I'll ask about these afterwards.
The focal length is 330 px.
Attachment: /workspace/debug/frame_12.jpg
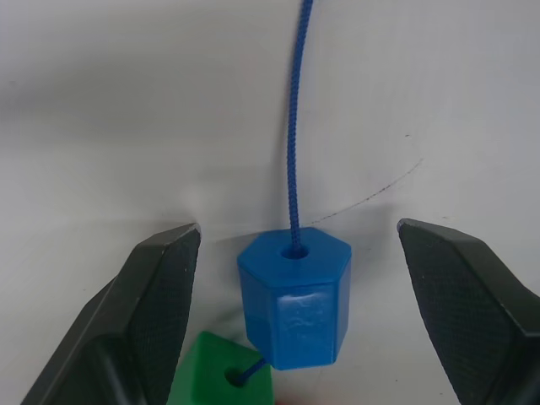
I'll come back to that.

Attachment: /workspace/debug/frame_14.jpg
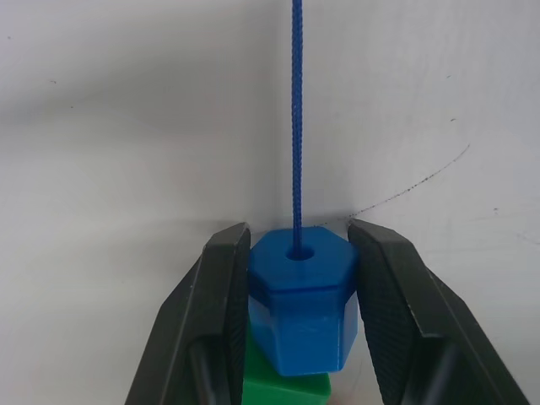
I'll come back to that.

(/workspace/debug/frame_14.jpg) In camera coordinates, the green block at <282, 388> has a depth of ten centimetres.
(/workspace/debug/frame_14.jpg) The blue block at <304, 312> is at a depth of eight centimetres.
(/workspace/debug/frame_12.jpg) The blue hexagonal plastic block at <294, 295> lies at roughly eight centimetres from the camera.
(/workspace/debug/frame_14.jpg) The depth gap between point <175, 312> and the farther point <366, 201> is four centimetres.
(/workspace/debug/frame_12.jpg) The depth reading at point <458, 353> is seven centimetres.
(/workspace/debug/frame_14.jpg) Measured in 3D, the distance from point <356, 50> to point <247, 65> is three centimetres.
